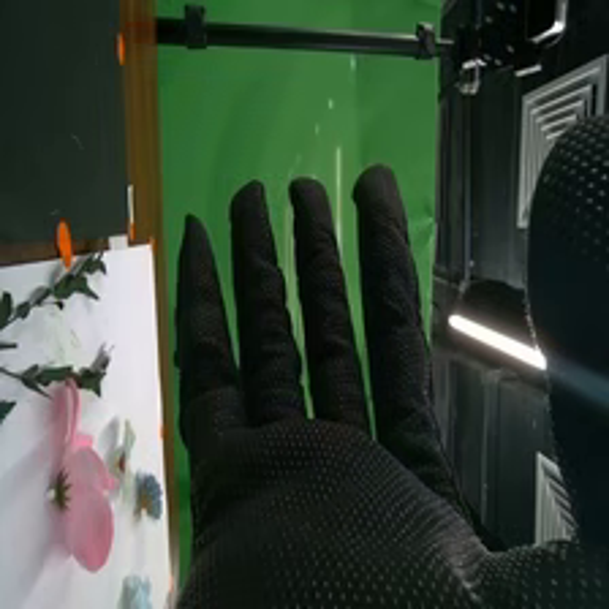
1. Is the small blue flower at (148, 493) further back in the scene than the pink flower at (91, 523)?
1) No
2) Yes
2
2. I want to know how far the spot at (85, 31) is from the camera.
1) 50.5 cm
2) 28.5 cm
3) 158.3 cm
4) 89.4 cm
2
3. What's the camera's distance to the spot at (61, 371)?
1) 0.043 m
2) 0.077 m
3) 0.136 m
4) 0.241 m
4
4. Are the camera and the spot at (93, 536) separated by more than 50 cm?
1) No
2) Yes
1
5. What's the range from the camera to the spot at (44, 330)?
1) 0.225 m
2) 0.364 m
1
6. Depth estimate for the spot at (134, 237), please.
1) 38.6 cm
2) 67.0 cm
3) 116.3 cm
1
